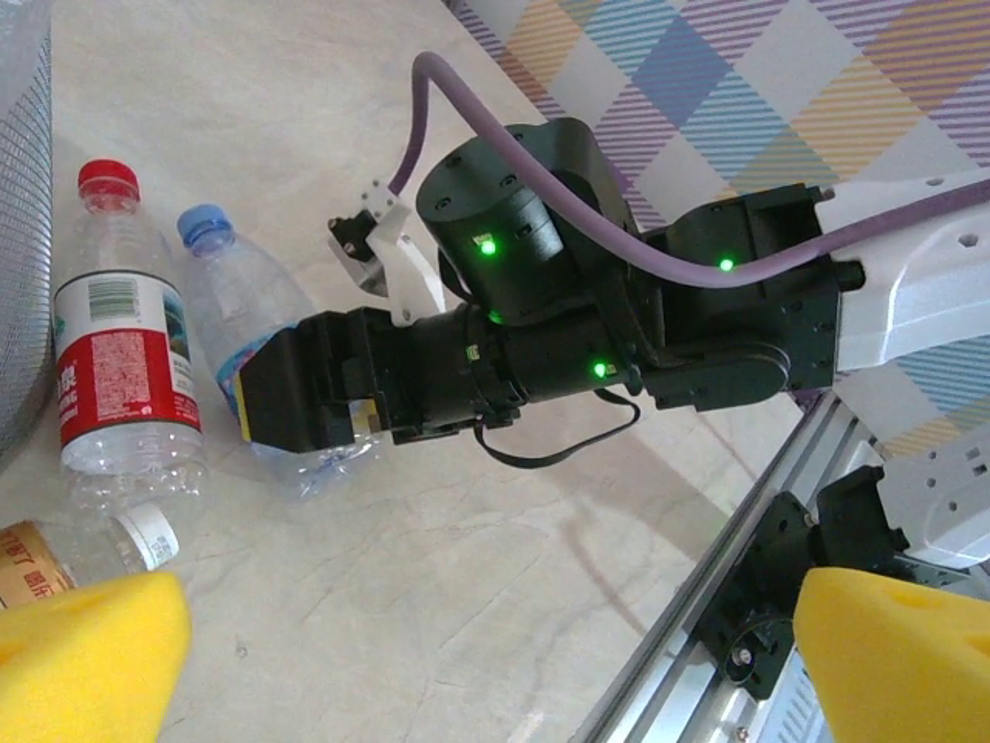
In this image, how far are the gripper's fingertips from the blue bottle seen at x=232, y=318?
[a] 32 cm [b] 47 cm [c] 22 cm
[a]
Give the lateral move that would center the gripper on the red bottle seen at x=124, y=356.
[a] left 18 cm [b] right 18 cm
[a]
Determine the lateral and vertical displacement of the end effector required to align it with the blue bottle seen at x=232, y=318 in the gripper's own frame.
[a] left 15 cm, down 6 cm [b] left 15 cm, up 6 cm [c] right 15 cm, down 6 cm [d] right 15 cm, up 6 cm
[a]
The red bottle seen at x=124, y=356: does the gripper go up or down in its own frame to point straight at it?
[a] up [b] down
[b]
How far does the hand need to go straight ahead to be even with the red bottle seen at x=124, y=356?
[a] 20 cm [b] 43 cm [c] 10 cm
[a]
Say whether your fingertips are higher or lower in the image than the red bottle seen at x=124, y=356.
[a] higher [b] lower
[b]
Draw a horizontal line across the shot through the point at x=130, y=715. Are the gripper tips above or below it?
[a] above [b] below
[a]
